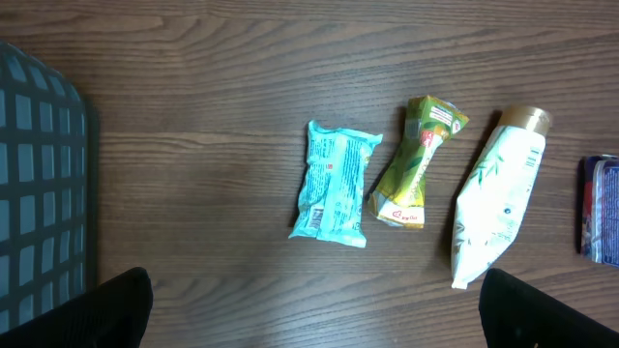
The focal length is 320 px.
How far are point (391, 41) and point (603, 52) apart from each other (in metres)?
0.257

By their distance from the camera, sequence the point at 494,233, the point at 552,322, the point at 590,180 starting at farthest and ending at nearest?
the point at 590,180
the point at 494,233
the point at 552,322

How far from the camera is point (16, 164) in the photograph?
0.684 ft

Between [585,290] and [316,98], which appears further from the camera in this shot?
[585,290]

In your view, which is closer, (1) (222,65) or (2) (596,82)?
(1) (222,65)

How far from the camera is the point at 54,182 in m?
0.247

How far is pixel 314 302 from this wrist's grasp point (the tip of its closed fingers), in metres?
0.290

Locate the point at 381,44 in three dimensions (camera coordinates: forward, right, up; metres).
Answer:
(0.352, 0.080, 0.146)

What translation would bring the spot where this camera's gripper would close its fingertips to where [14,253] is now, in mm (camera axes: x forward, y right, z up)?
(113, -197, -19)

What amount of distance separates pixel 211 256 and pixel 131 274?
0.277 metres

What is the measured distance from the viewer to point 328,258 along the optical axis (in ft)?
1.183

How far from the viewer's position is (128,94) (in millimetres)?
336

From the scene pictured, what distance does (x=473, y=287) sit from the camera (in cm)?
37.5

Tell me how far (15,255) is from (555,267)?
531 millimetres

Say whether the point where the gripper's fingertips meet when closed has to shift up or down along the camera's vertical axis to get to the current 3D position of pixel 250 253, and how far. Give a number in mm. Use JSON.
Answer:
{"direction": "down", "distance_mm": 55}

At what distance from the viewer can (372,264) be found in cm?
36.5

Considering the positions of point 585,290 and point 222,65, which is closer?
point 222,65

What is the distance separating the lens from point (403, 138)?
0.335m

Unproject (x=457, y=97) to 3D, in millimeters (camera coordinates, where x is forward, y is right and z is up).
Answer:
(361, 170, 90)

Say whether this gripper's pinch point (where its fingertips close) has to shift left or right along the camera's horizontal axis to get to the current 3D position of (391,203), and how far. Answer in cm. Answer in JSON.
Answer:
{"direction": "right", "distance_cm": 7.9}

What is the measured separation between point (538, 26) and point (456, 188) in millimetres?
211

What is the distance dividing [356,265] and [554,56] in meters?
0.339

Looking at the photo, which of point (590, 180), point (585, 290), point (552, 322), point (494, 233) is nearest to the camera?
point (552, 322)

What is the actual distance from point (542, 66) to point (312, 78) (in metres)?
0.272

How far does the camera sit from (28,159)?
21.9 cm

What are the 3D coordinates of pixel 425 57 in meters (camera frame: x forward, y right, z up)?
(0.356, 0.130, 0.134)

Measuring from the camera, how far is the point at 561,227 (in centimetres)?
37.9
